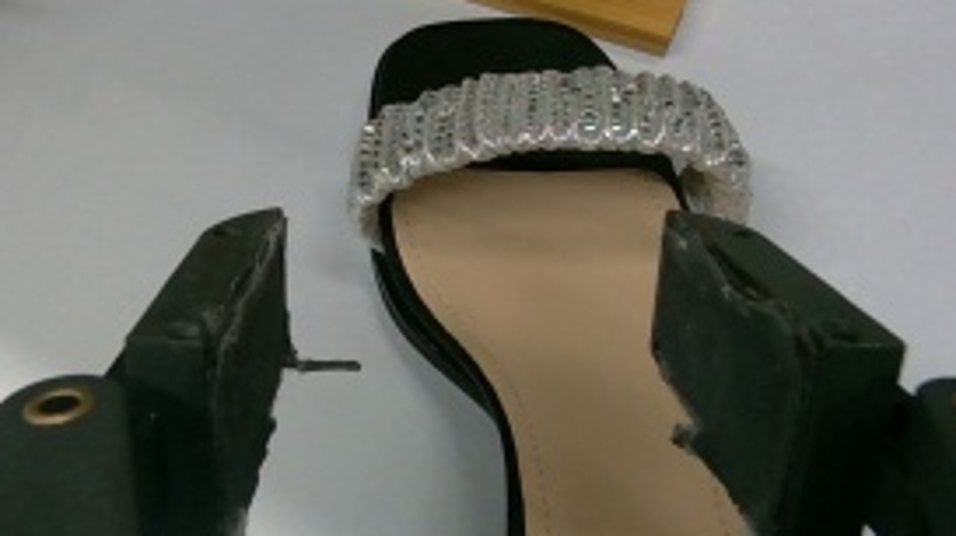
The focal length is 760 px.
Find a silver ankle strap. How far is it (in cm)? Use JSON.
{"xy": [604, 110], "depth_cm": 17.6}
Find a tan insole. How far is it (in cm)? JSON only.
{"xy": [527, 243], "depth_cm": 20.0}
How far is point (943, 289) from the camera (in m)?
0.198
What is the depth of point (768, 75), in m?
0.238
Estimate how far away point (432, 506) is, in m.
0.185
